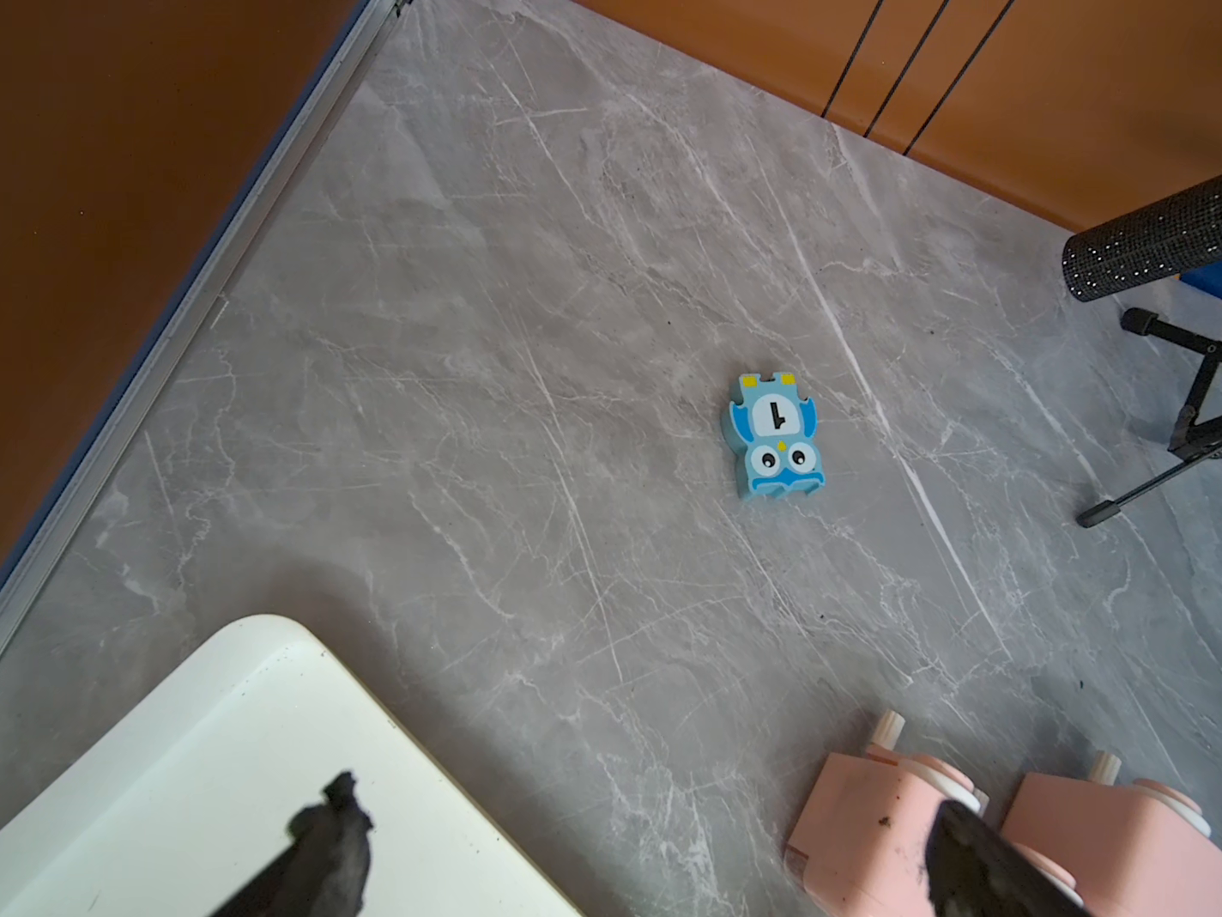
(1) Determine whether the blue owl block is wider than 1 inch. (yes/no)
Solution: yes
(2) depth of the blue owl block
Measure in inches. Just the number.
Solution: 13.4
